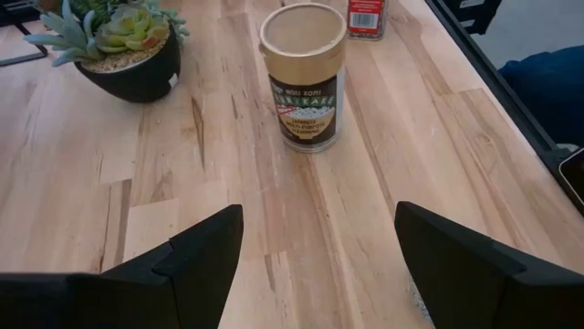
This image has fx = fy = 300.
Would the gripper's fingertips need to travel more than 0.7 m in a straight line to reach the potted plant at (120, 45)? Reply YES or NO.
NO

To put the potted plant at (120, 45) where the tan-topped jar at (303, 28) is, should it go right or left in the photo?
right

